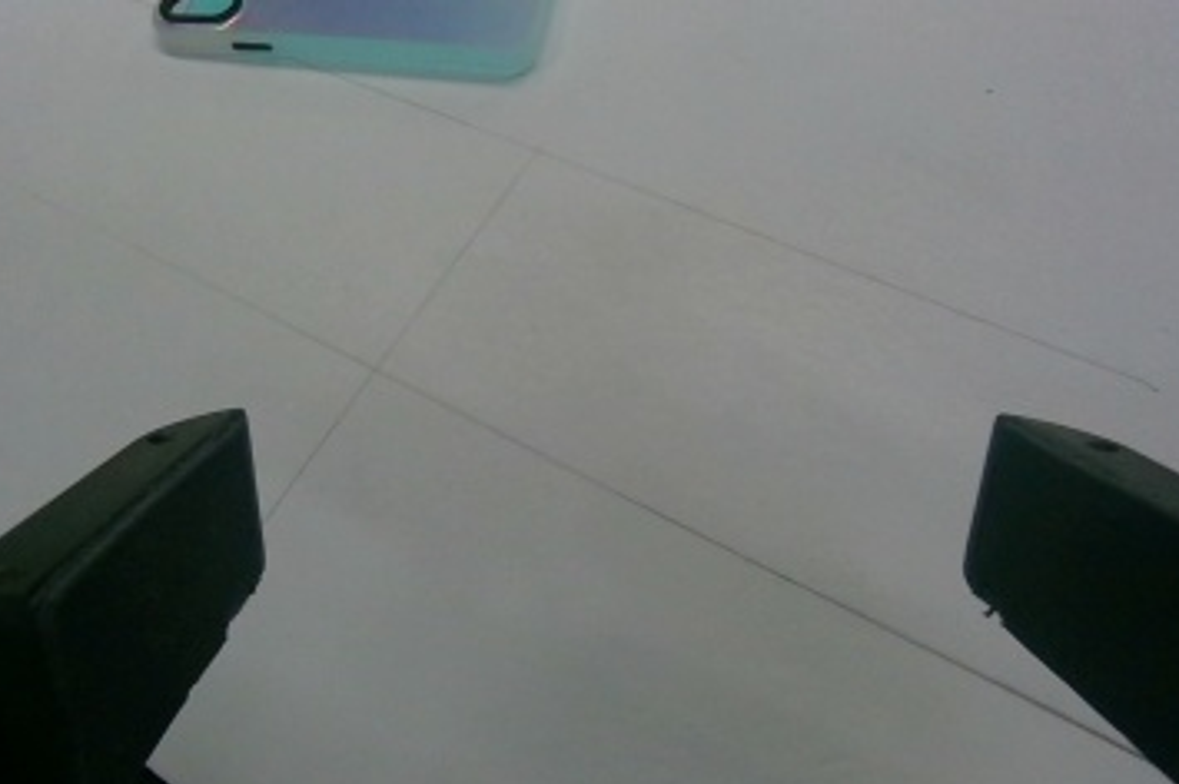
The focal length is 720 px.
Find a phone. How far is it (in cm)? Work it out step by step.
Position in the image: (360, 38)
Edge pixels: (161, 41), (543, 41)
Size in pixels = 543 - 161 = 382 px
Physical size: about 14.3 cm
Distance from the camera = focal length * physical size / size in pixels = 720 * 14.3 / 382 = 27.0 cm
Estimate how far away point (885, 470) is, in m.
0.184
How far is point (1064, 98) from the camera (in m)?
0.234
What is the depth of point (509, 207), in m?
0.229
